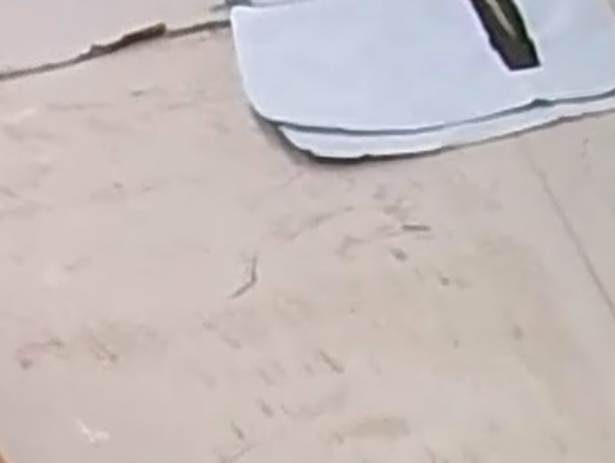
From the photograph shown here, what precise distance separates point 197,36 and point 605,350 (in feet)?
0.667

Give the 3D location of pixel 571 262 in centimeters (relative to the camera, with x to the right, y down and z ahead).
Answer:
(7.5, 0.9, 33.4)

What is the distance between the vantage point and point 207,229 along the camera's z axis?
0.353 m

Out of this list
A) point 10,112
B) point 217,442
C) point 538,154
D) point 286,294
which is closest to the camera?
point 217,442

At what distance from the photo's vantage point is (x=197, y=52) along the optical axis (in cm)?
42.5

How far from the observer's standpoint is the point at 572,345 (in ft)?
1.019

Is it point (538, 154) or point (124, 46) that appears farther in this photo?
point (124, 46)

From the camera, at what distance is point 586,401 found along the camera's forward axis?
0.296m

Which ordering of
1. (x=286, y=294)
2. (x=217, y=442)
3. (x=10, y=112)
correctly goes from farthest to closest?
(x=10, y=112) → (x=286, y=294) → (x=217, y=442)

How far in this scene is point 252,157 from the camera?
37.8cm

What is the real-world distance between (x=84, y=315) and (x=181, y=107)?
0.330ft

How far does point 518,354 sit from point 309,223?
0.078 meters

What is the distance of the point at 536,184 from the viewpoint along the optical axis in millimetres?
361

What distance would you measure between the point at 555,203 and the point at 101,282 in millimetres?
139

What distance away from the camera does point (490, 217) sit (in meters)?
0.352

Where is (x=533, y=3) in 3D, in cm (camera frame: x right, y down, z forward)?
(8.3, -8.4, 42.2)

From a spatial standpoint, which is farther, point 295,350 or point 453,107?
point 453,107

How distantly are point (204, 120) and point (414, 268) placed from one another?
10.2 cm

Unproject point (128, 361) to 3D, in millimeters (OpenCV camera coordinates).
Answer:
(-49, 36, 317)

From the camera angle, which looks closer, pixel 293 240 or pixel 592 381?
pixel 592 381

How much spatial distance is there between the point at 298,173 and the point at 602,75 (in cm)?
10.7

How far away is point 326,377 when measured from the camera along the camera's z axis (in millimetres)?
307

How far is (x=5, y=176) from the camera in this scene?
1.246 ft
